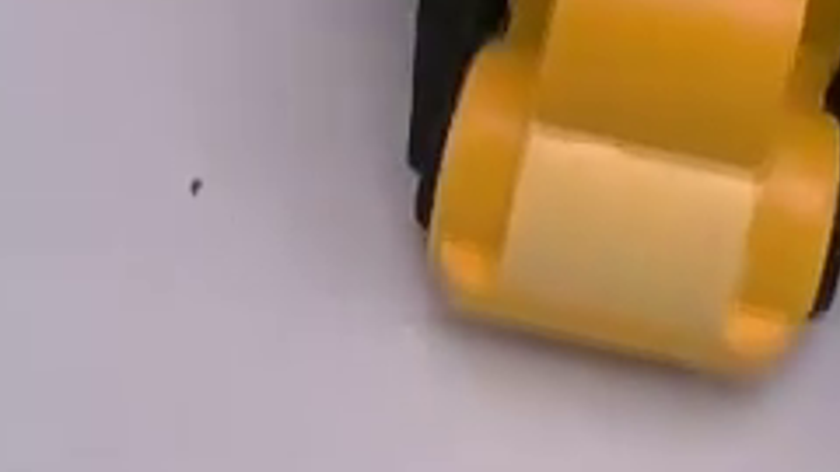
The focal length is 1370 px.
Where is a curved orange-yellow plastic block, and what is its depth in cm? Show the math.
Location: (642, 159)
Endpoints: (508, 29), (819, 100)
Size in the image = √((819 - 508)² + (100 - 29)²) = 319 px
Physical size ≈ 4.6 cm
Distance from the camera = focal length × physical size / size in the image = 1370 × 4.6 / 319 = 19.8 cm
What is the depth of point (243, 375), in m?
0.201
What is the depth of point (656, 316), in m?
0.191
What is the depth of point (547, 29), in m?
0.180
